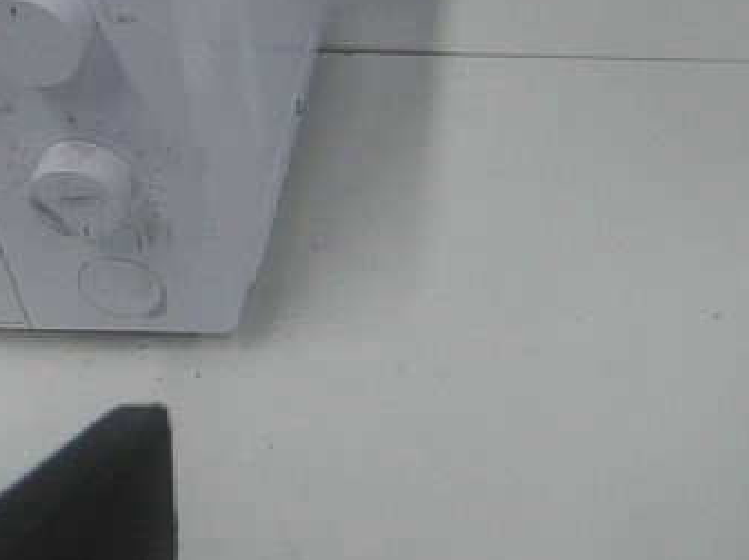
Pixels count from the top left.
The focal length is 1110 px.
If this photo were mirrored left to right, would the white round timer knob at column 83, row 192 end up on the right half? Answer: yes
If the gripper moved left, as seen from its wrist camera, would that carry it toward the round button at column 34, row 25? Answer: yes
